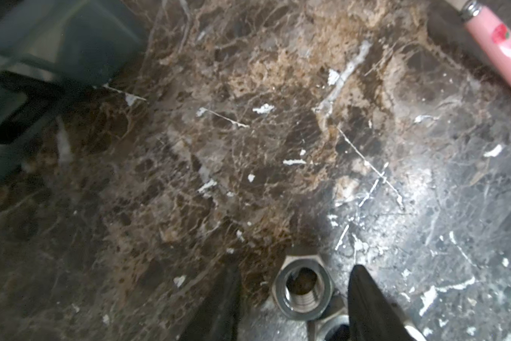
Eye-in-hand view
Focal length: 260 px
how to center the jaws on the silver hexagonal metal nut at pixel [301, 288]? left or right, up or down, how much
A: 0.2 inches right, then 0.9 inches down B: 0.2 inches right, then 0.9 inches up
A
How far forward until the jaws are level with the silver hexagonal metal nut at pixel [301, 288]?
0.5 inches
